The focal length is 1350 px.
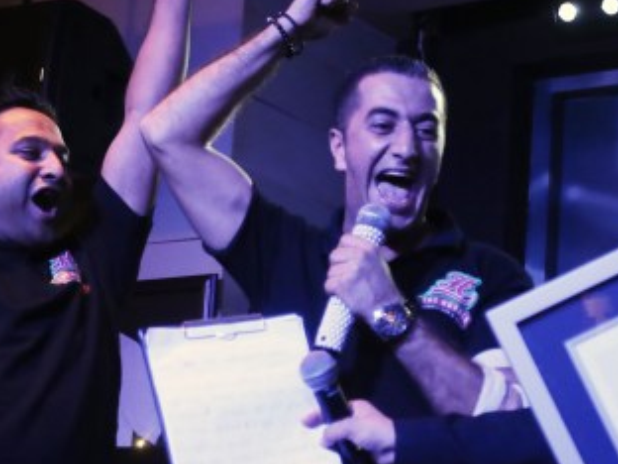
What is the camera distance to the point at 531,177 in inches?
203

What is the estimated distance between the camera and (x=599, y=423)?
1.37 meters

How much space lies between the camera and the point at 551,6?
507 centimetres

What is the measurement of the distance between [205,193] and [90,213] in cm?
42

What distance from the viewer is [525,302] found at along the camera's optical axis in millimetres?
1418

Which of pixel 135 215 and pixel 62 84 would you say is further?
pixel 62 84

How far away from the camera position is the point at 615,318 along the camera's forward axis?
139 cm

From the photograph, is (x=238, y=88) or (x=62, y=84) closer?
(x=238, y=88)

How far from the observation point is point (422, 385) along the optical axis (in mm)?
1910

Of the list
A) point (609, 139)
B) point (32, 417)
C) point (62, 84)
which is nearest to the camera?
point (32, 417)

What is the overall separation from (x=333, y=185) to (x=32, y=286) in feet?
9.74

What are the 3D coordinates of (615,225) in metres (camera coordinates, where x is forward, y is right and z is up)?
(4.96, 1.14, 0.03)

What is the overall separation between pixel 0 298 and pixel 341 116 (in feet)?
2.20

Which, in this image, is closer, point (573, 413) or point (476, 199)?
point (573, 413)

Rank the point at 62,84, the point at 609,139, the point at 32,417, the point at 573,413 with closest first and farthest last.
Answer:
1. the point at 573,413
2. the point at 32,417
3. the point at 62,84
4. the point at 609,139

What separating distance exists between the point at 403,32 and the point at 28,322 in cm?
342

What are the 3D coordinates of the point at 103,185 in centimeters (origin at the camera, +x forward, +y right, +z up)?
(258, -38, 9)

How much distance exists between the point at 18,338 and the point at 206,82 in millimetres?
533

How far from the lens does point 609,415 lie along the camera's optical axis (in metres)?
1.37

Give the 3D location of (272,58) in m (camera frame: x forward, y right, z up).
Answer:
(2.28, -0.06, 0.29)

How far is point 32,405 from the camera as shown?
2.23 metres

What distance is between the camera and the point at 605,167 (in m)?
5.05

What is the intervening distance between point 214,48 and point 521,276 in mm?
2823
